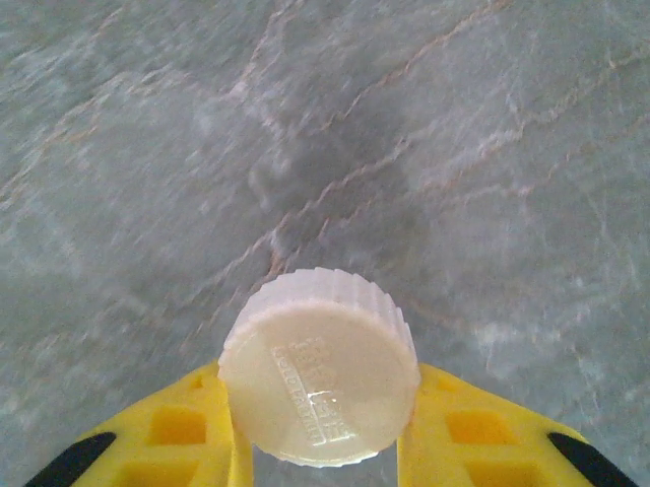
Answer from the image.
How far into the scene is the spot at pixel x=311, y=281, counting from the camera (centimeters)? 8.2 centimeters
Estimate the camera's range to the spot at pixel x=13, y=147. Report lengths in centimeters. 11.9 centimeters
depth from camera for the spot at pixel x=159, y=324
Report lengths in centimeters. 13.6 centimeters
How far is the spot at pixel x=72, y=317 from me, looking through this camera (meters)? 0.137 meters
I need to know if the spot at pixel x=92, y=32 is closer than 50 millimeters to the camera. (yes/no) no
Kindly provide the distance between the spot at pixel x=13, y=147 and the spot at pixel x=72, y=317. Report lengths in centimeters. 5.8 centimeters
